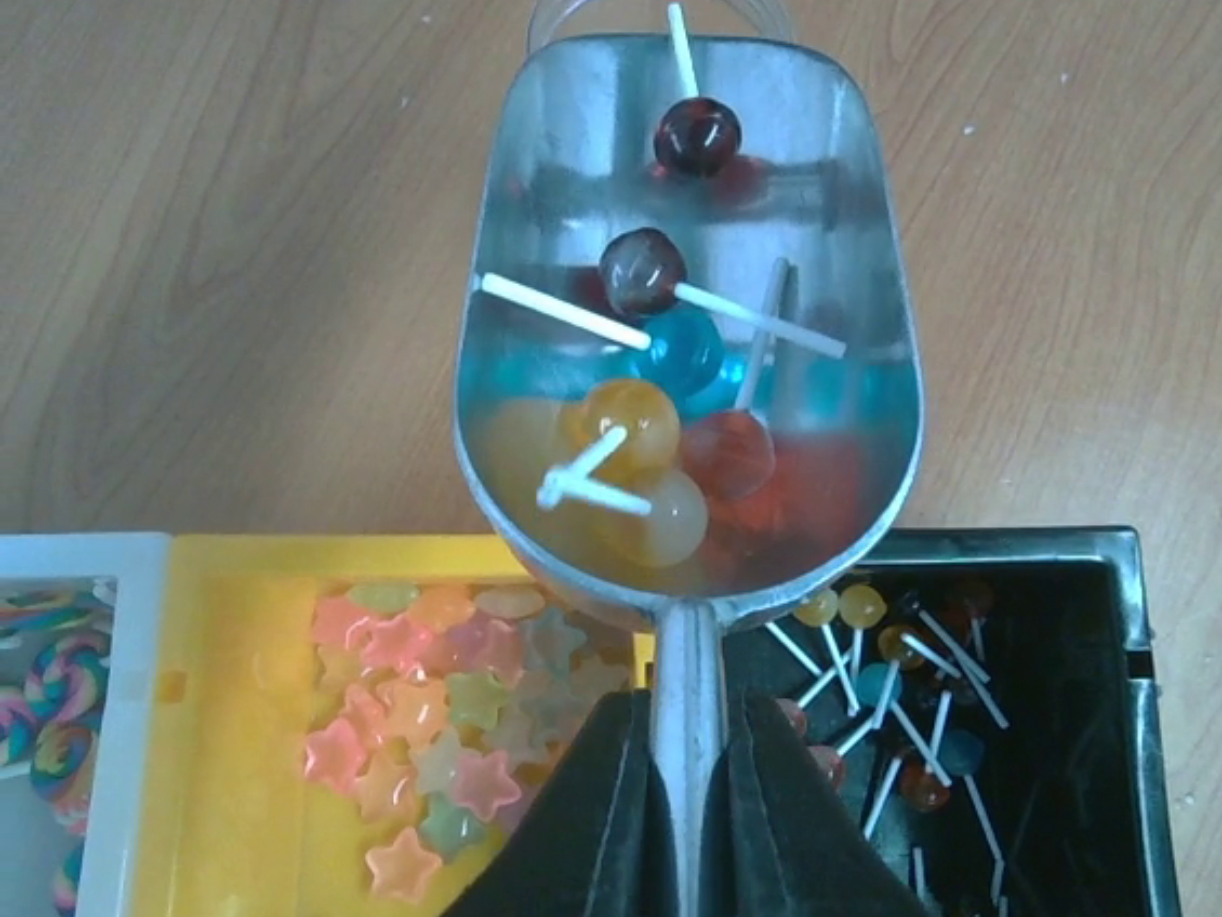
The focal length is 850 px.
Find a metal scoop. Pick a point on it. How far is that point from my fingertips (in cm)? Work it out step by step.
Where the fingertips would meet: at (690, 743), depth ≈ 9.5 cm
Metal scoop: at (574, 180), depth ≈ 13.2 cm
Forward = object depth - fingertip depth = 13.2 - 9.5 = 3.7 cm
Right of the fingertips ≈ -1.8 cm
Down from the fingertips ≈ -7.5 cm
Total distance = √(forward² + right² + down²) = √(3.7² + (-1.8)² + (-7.5)²) = 8.6 cm
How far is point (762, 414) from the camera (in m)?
0.121
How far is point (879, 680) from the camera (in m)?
0.272
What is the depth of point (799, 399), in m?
0.120
